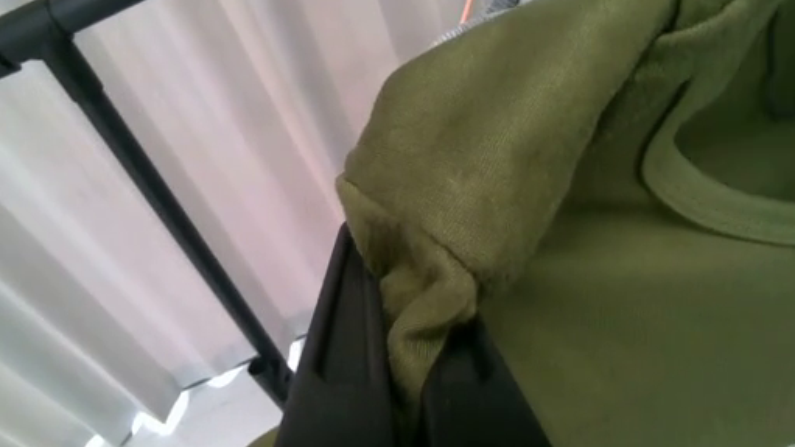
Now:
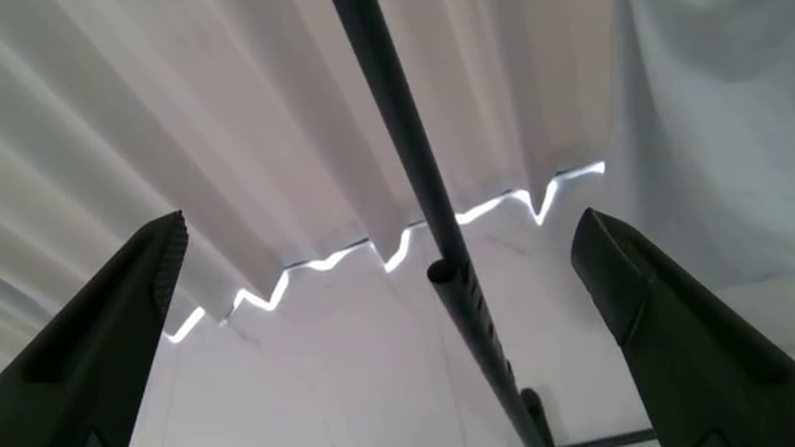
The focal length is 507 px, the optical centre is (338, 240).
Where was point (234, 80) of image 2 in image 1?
[126, 221]
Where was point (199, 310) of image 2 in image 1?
[97, 439]
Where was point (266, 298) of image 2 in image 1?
[163, 421]
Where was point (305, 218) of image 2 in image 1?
[199, 339]
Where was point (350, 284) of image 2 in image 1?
[244, 400]
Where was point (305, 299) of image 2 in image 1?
[203, 419]
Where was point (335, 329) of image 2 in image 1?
[231, 444]
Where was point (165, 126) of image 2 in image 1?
[62, 263]
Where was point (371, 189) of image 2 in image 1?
[257, 307]
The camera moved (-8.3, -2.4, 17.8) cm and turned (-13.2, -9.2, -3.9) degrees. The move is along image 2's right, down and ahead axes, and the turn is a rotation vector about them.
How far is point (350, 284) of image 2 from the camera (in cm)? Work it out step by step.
Same point in image 1: (244, 400)
Lens distortion: small
Corrected for the turn = (244, 400) rotated by (13.2, 9.2, 3.9) degrees = (323, 273)
Shift in x = 323 - 350 = -27 px
Pixels from centre = 323 - 338 = -15 px
Depth = (focal length × move right - pixels from centre × move ahead) / shift = (507 × (-8.3) - (-15) × 17.8) / (-27) = (-4208.1 - (-267)) / (-27) = -3941.1 / (-27) = 146.0 cm
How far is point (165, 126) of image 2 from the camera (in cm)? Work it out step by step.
Same point in image 1: (62, 263)
Lens distortion: small
Corrected for the turn = (62, 263) rotated by (13.2, 9.2, 3.9) degrees = (159, 132)
Shift in x = 159 - 165 = -6 px, too small to triangulate
Depth ≈ 115.9 cm
